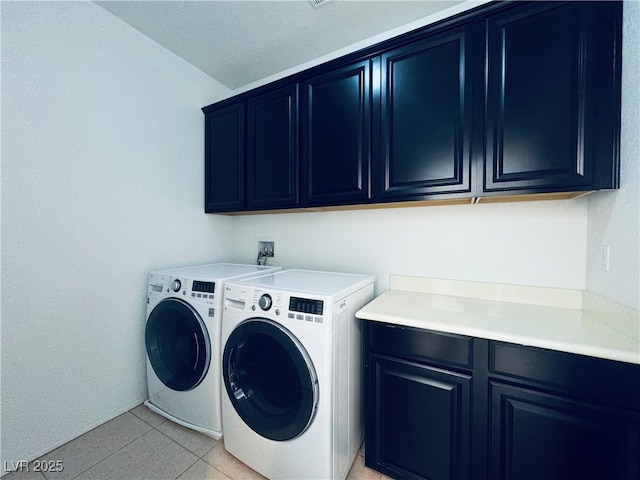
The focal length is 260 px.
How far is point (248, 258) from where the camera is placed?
243 cm

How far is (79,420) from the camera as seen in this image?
60.0 inches

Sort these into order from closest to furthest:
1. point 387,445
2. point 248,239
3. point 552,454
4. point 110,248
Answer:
point 552,454 < point 387,445 < point 110,248 < point 248,239

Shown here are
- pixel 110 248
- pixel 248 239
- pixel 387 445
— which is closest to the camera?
pixel 387 445

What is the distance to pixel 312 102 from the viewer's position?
1.65 meters

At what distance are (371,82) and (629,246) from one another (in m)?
1.35

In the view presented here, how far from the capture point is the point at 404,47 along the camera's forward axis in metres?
1.37

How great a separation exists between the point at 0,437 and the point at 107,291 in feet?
2.51

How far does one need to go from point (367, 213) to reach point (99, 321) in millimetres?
1838

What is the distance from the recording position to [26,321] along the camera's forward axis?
1333 mm

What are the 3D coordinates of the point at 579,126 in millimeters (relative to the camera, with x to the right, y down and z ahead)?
(1056, -462, 1062)

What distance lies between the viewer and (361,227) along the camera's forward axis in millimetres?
1854

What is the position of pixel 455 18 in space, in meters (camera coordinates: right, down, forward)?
(0.64, -1.05, 1.23)

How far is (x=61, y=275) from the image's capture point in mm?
1446

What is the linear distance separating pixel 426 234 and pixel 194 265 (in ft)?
5.90

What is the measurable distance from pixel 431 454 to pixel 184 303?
57.8 inches

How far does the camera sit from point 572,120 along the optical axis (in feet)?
3.52

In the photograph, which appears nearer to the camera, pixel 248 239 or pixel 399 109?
pixel 399 109

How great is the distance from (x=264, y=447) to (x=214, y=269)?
1.16 m

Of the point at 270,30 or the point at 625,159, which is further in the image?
the point at 270,30

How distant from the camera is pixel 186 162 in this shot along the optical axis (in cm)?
209

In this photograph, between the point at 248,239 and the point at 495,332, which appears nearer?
the point at 495,332

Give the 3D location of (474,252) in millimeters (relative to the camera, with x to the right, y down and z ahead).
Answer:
(897, 73, 1516)
